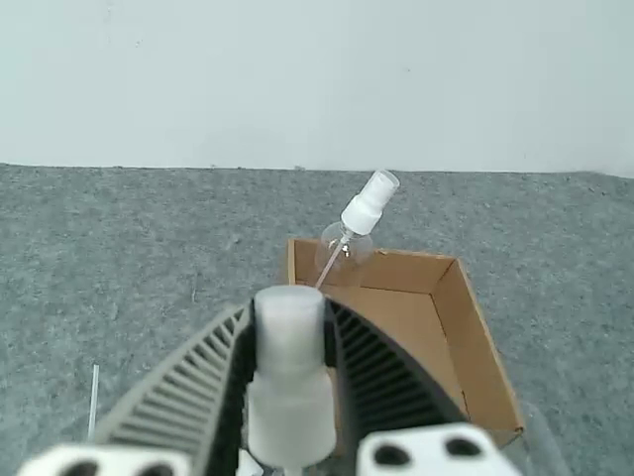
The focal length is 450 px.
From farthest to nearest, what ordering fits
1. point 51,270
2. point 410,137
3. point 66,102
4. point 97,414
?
point 410,137 > point 66,102 > point 51,270 > point 97,414

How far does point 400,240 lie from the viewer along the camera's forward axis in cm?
40.9

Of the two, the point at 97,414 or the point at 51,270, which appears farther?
the point at 51,270

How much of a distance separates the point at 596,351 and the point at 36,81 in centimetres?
51.4

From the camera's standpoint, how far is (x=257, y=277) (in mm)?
347

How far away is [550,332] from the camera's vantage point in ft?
1.227

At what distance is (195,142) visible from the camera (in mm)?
434

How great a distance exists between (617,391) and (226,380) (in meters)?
0.373

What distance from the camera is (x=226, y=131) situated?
43.5cm

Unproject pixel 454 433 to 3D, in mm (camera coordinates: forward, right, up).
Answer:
(75, 23, -32)

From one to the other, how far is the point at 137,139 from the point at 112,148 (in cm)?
2.5

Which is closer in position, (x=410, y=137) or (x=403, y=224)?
(x=403, y=224)

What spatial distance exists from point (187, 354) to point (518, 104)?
501mm

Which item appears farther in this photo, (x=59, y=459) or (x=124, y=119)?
(x=124, y=119)

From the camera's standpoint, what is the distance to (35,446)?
0.247m

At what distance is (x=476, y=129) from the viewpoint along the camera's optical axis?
1.667ft

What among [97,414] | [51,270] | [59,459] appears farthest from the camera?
[51,270]

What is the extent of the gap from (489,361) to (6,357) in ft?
0.999

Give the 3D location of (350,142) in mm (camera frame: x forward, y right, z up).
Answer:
(477, 37, 106)

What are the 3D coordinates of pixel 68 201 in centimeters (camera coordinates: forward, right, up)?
(35.9, -19.7, 3.2)

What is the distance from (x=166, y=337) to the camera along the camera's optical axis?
30.1 cm

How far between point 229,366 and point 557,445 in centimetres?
30.6

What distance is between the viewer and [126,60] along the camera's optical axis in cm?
37.3
